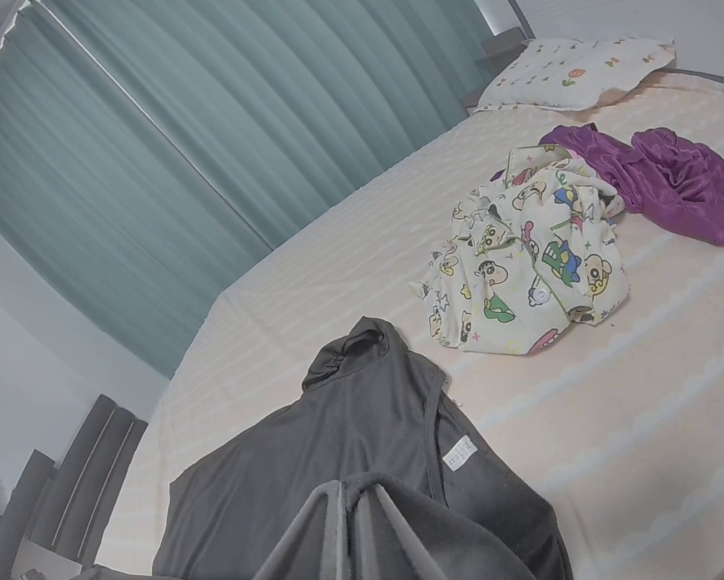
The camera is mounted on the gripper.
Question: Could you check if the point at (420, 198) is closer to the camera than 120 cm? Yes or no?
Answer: Yes

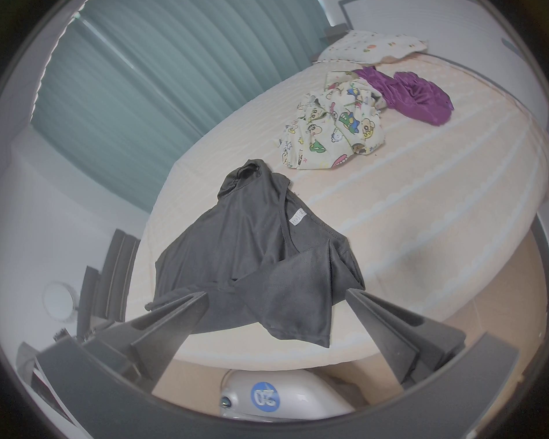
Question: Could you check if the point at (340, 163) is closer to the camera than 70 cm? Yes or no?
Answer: Yes

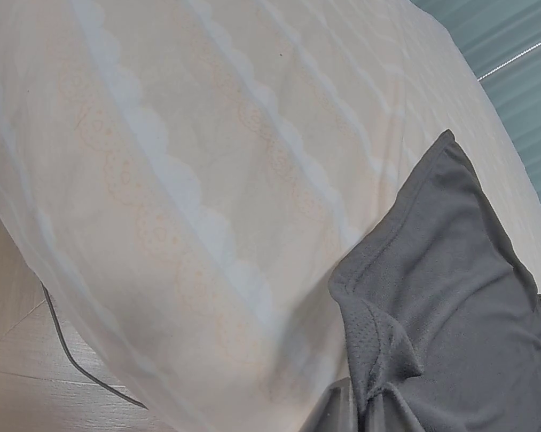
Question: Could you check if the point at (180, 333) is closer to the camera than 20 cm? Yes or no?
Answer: Yes

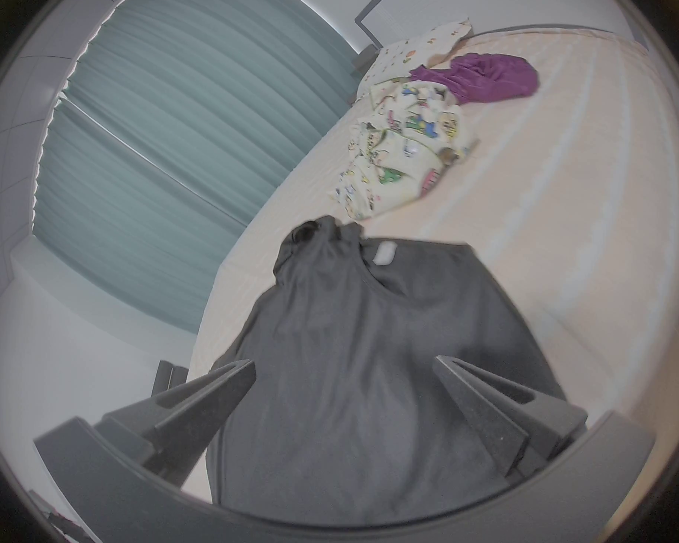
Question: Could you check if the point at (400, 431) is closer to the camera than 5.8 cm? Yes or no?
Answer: No

